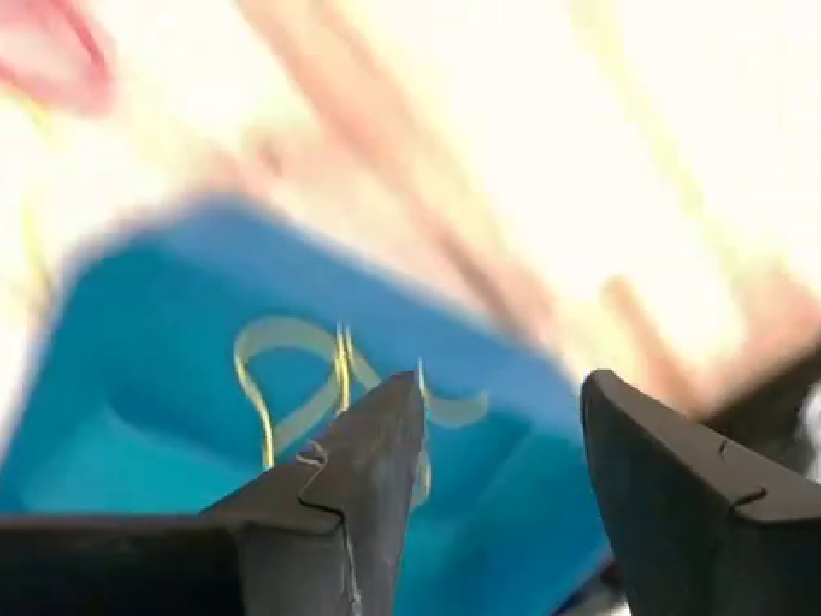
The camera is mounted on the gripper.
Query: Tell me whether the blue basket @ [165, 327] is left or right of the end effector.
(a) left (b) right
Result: (a)
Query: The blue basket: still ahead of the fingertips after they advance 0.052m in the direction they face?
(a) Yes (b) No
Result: (a)
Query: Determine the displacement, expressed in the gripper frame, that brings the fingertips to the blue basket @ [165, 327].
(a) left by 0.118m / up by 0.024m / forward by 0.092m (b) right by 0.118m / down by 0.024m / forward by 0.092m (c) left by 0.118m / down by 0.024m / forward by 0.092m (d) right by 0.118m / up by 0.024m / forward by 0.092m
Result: (c)
